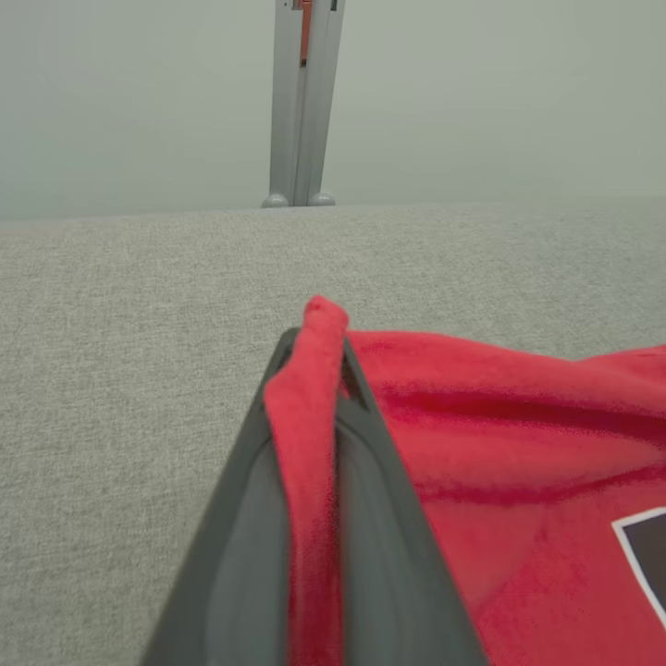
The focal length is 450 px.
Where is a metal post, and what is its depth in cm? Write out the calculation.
Location: (302, 102)
Endpoints: (271, 102), (331, 105)
Size in the image = sqrt((331 - 271)**2 + (105 - 102)**2) = 60 px
Real size ~ 7.8 cm
Depth = focal length * real size / size in the image = 450 * 7.8 / 60 = 58.5 cm
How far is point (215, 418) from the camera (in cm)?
17.8
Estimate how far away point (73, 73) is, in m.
0.488
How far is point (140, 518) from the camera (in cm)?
14.7
